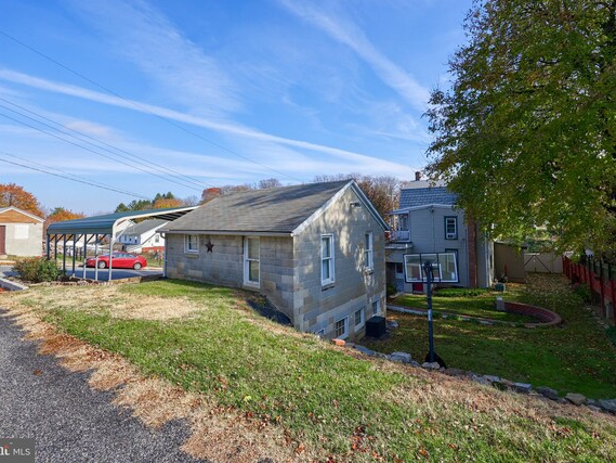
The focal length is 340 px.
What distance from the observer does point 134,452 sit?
13.1ft

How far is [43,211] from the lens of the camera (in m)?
69.1

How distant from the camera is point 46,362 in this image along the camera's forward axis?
6505 millimetres

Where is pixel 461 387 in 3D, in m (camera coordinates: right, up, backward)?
(2.61, -2.64, -5.85)

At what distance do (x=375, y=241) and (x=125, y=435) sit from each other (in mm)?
13432

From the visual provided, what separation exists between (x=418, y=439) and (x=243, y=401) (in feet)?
7.89

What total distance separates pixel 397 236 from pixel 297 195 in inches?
691

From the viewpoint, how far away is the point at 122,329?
7.93m

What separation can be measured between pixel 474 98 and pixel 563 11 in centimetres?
325

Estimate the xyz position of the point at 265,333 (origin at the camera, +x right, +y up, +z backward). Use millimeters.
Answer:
(-980, -2368, -8011)

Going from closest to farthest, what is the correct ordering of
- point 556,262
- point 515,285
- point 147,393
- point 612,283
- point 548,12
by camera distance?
point 147,393
point 548,12
point 612,283
point 515,285
point 556,262

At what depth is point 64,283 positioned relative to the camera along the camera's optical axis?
48.1 ft

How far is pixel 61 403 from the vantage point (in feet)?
16.5

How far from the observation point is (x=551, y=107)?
9.91 m

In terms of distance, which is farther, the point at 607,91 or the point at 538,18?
the point at 538,18

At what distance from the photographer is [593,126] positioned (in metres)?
8.86

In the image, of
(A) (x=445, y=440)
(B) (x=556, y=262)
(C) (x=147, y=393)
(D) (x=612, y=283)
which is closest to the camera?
(A) (x=445, y=440)

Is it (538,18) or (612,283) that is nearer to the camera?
(538,18)

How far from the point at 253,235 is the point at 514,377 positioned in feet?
29.4

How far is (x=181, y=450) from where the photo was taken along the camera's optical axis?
13.2ft

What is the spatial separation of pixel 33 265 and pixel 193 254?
780cm

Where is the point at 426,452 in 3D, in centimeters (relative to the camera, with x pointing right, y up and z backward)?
(136, -254, -397)

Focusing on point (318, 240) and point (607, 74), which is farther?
point (318, 240)
